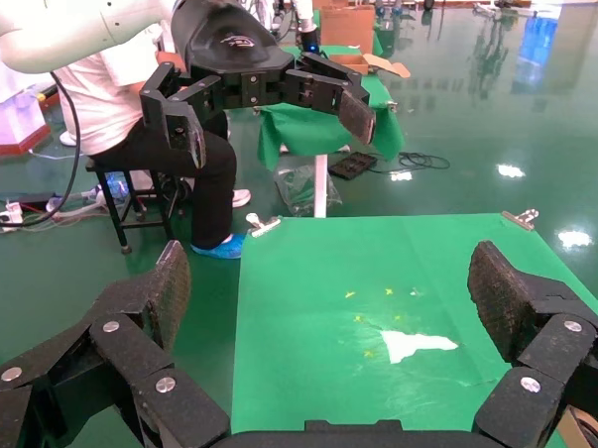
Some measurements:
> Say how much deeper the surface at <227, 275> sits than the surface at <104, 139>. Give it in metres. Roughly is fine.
0.5 meters
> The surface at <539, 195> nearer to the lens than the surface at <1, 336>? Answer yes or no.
no
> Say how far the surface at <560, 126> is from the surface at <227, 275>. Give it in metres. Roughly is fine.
2.7 meters
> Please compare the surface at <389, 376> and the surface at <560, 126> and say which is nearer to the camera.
the surface at <389, 376>
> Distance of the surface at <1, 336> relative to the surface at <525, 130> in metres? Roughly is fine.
3.2 meters
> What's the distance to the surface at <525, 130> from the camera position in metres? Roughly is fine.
3.0 meters
